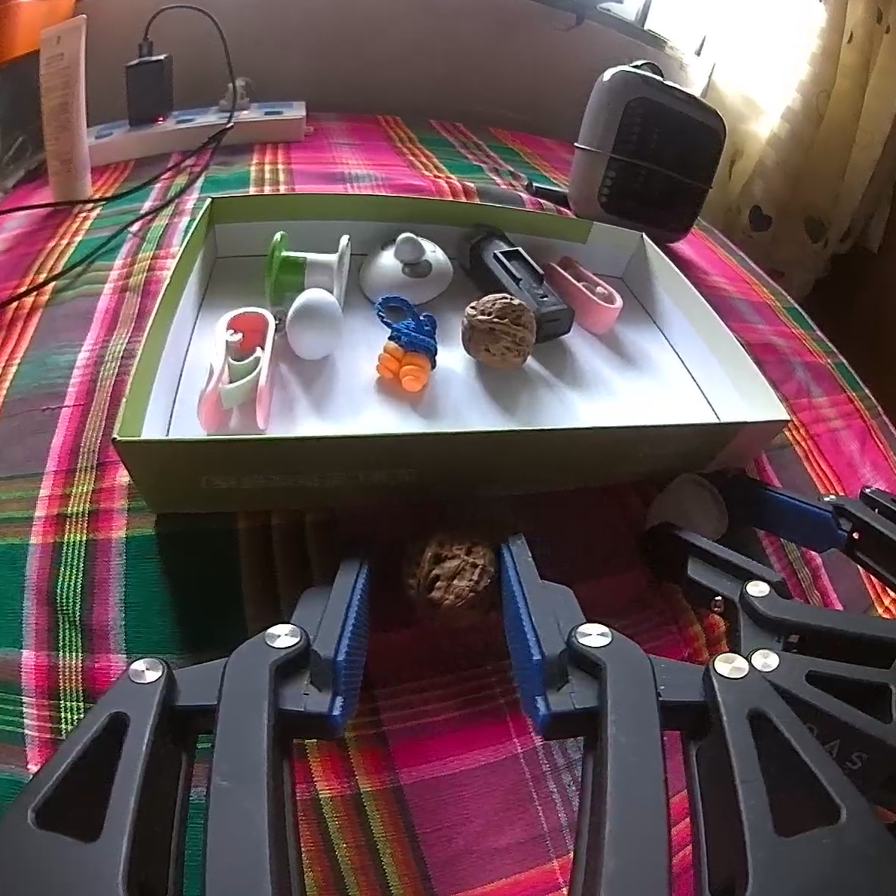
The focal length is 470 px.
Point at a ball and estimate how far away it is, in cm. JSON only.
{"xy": [312, 319], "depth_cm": 15.5}
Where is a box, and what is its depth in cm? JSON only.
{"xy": [663, 394], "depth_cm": 20.1}
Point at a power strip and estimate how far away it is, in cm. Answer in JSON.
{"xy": [270, 119], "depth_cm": 31.8}
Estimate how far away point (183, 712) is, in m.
0.06
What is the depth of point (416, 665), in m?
0.11
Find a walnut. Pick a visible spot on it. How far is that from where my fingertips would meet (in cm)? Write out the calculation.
Where the fingertips would meet: pixel (435, 549), depth ≈ 13.1 cm
Walnut: pixel (496, 326), depth ≈ 16.7 cm
Forward = object depth - fingertip depth = 16.7 - 13.1 = 3.6 cm
Right of the fingertips ≈ 2.2 cm
Down from the fingertips ≈ -7.2 cm
Total distance = sqrt(forward^2 + right^2 + down^2) = sqrt(3.6^2 + 2.2^2 + (-7.2)^2) = 8.3 cm
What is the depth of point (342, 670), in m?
0.07
